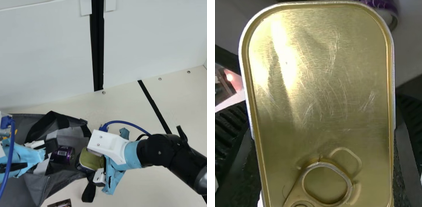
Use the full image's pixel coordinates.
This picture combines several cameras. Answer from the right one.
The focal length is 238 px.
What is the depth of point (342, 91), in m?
0.09
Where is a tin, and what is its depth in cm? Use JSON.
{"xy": [317, 54], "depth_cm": 8.5}
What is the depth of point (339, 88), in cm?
8.7
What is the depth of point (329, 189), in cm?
9.0
